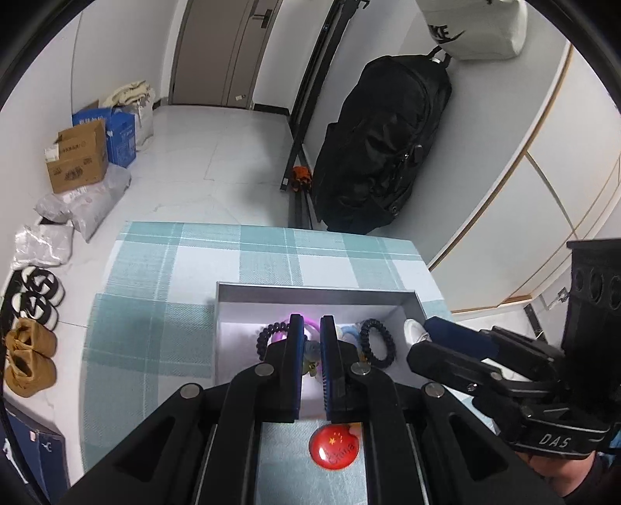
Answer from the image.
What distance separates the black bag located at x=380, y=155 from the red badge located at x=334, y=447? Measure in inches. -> 17.5 inches.
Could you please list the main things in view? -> There is a box holding bracelet-like bands, a shiny red round object, a checked tablecloth, a backpack, shoes, cardboard boxes, plastic bags, a door and gripper parts.
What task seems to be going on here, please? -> Sorting small items with grippers
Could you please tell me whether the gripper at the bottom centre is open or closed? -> The gripper is slightly open, with a narrow gap between its fingers.
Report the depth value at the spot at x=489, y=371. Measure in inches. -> 3.2 inches.
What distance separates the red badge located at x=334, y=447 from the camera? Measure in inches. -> 6.0 inches.
